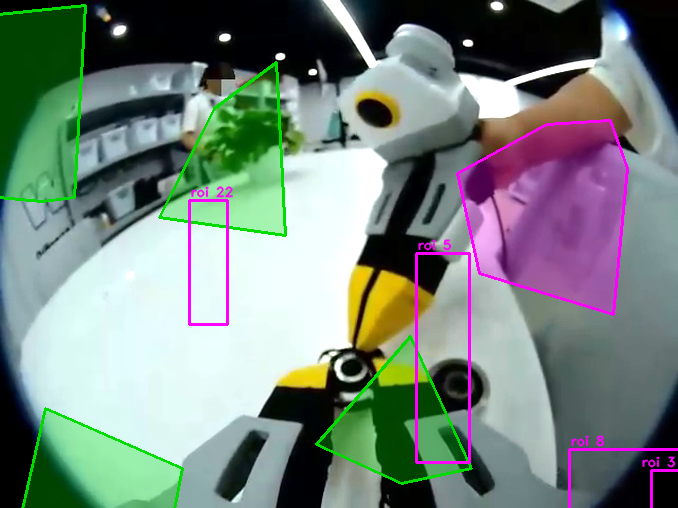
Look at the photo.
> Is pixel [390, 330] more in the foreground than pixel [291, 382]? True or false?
False.
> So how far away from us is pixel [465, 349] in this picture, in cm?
14.2
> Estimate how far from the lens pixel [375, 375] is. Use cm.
9.9
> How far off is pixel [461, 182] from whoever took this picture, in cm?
9.9
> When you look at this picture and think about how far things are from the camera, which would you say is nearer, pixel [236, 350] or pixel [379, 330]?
pixel [379, 330]
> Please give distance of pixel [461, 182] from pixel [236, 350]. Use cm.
19.6
